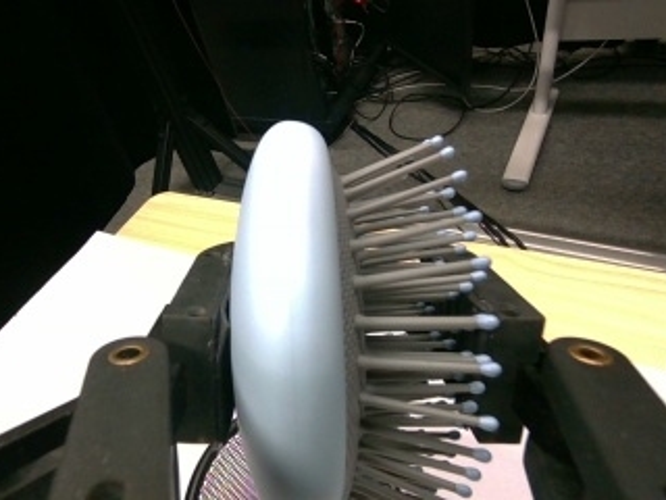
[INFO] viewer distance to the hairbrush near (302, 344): 0.064 metres
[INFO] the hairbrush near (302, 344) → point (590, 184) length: 1.443 metres
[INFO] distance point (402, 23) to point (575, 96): 0.646 metres
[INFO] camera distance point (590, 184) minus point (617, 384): 1.239 metres
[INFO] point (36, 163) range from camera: 1.083 metres
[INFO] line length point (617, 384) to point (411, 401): 0.031 metres
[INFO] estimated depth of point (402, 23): 1.677 metres
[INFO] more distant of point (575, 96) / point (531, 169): Point (575, 96)
